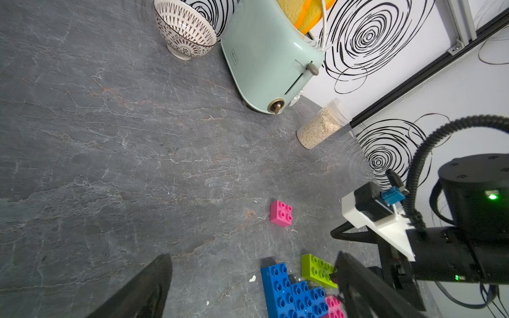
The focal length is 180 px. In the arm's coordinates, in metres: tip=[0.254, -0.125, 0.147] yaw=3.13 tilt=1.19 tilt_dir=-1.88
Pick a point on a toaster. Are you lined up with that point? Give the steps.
Toaster: at (264, 63)
Going straight down, the gripper lands at: (174, 279)
Offset right in the picture ~ 0.060 m
Offset up in the picture ~ 0.327 m
Picture right, in the arm's axes = (cos(yaw), sin(yaw)) = (cos(3.13), sin(3.13)) = (-1.000, 0.012)
Picture up, in the arm's axes = (-sin(yaw), cos(yaw)) = (-0.012, -1.000)
Move = offset right * picture right + offset up * picture up = 0.060 * (-1.000, 0.012) + 0.327 * (-0.012, -1.000) = (-0.064, -0.326) m
New position = tip + move = (0.254, -0.125) + (-0.064, -0.326) = (0.190, -0.451) m
Distance to move = sqrt((-0.064)**2 + (-0.326)**2) = 0.332 m
Lined up (within 0.02 m)? 0.332 >= 0.02, so no
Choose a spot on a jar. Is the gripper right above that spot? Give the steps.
Jar: at (320, 128)
Going straight down, the gripper lands at: (174, 279)
Offset right in the picture ~ 0.258 m
Offset up in the picture ~ 0.300 m
Picture right, in the arm's axes = (cos(yaw), sin(yaw)) = (cos(3.13), sin(3.13)) = (-1.000, 0.012)
Picture up, in the arm's axes = (-sin(yaw), cos(yaw)) = (-0.012, -1.000)
Move = offset right * picture right + offset up * picture up = 0.258 * (-1.000, 0.012) + 0.300 * (-0.012, -1.000) = (-0.262, -0.297) m
New position = tip + move = (0.254, -0.125) + (-0.262, -0.297) = (-0.008, -0.422) m
Distance to move = sqrt((-0.262)**2 + (-0.297)**2) = 0.396 m
Lined up (within 0.02 m)? 0.396 >= 0.02, so no
